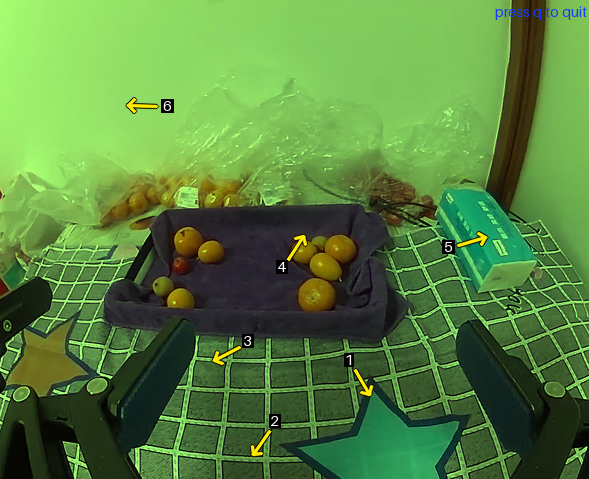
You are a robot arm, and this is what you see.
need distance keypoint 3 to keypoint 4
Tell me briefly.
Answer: Best guess: 8.8 inches.
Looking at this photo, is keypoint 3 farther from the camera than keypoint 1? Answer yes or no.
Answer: yes
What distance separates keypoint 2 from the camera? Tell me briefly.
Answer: 8.9 inches, roughly.
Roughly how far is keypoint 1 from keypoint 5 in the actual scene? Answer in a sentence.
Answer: The distance is about 9.4 inches.
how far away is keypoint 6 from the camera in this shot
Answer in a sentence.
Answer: The depth is 21.0 inches.
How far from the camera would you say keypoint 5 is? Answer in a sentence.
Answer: Keypoint 5 sits about 13.4 inches away.
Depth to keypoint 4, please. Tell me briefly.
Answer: Maybe 18.3 inches.
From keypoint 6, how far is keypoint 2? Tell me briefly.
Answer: Straight line: 24.8 inches.
